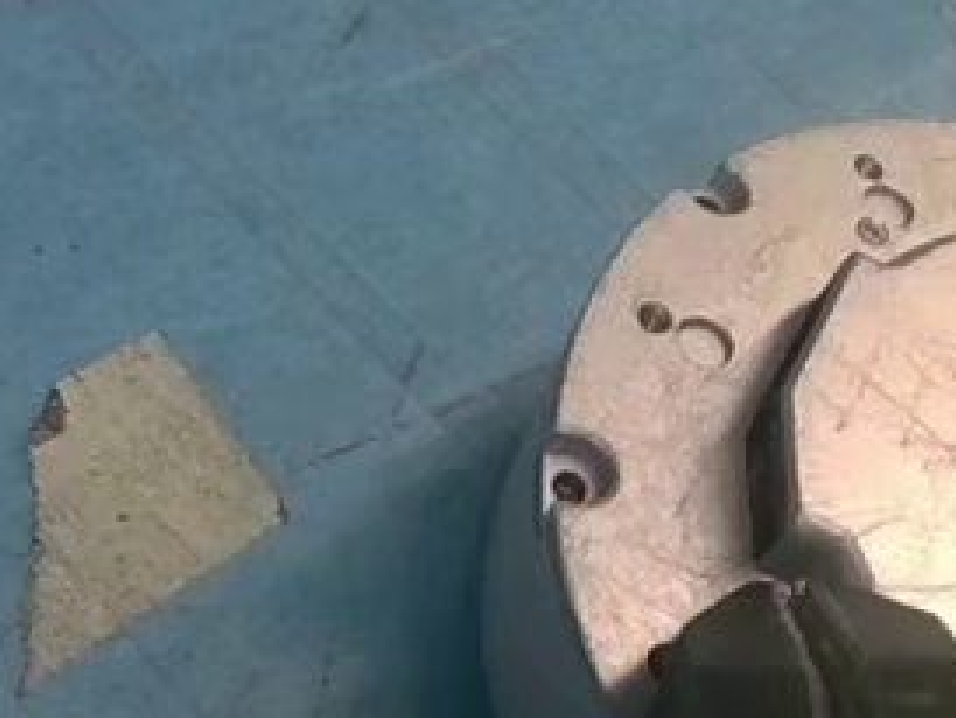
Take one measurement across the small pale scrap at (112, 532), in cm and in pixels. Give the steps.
Real span ≈ 2.1 cm
Edge pixels: (39, 421), (159, 603)
Apparent span = √((159 - 39)² + (603 - 421)²) = 218 px
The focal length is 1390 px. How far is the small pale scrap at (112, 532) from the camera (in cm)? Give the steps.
Depth = focal length · real span / apparent span = 1390 · 2.1 / 218 = 13.4 cm
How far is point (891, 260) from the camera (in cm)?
12.4
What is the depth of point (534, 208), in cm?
16.4
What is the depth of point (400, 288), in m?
0.152
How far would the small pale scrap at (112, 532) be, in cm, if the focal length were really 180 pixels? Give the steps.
Depth = focal length · real span / apparent span = 180 · 2.1 / 218 = 1.7 cm
